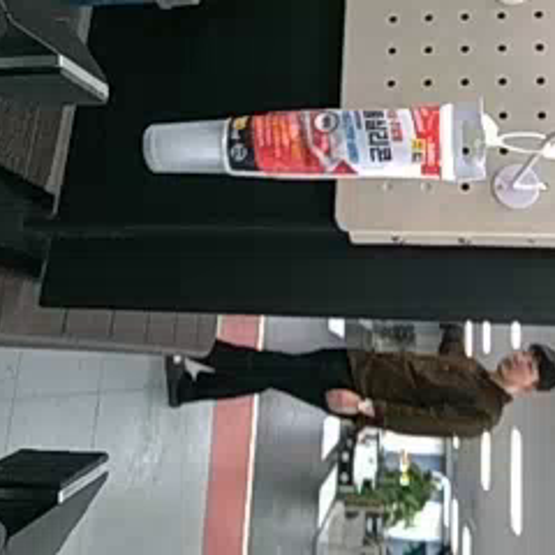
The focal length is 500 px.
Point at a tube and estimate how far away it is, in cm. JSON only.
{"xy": [410, 144], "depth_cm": 28.9}
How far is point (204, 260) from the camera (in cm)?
42.5
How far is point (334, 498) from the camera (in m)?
5.490
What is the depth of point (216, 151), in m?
0.294
